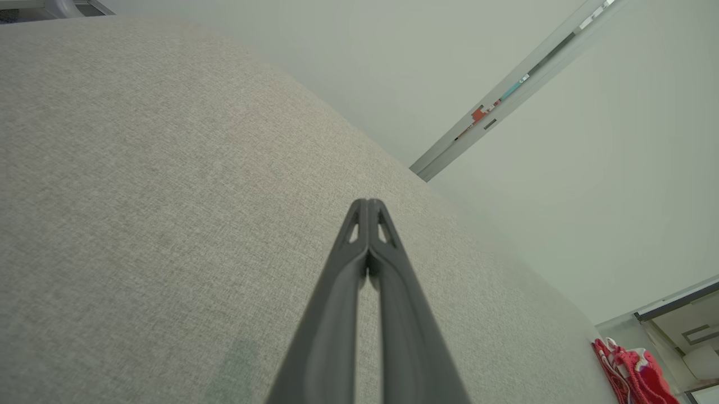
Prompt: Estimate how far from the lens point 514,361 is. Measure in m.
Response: 0.291 m

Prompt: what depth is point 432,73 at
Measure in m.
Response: 0.654 m

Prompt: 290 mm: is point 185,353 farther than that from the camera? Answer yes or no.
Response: no

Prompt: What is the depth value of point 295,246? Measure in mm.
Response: 210 mm

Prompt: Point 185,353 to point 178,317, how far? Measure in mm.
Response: 19 mm

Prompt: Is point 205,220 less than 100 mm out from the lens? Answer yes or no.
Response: no

